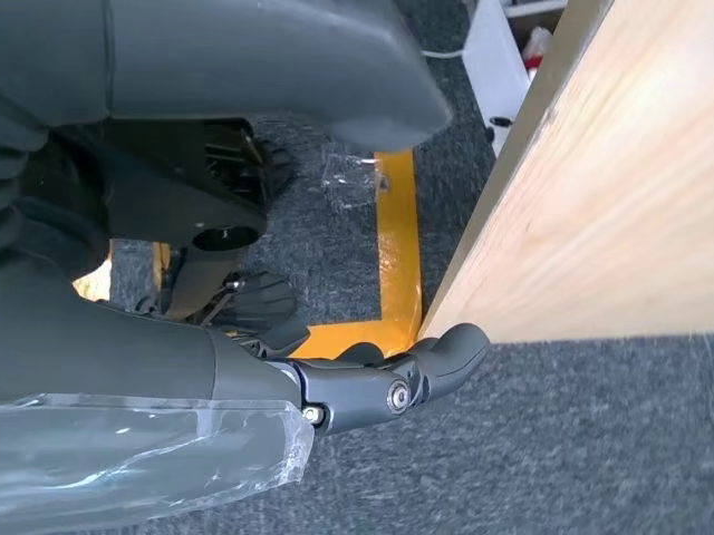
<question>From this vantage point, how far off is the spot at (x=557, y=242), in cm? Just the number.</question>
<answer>23.4</answer>
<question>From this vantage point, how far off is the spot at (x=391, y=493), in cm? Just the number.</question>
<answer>64.2</answer>
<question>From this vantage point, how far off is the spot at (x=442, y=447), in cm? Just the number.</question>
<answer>65.2</answer>
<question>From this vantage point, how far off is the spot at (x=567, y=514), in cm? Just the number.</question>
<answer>62.2</answer>
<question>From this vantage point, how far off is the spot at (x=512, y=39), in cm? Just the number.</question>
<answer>62.9</answer>
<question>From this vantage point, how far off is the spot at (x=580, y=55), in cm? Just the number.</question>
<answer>10.4</answer>
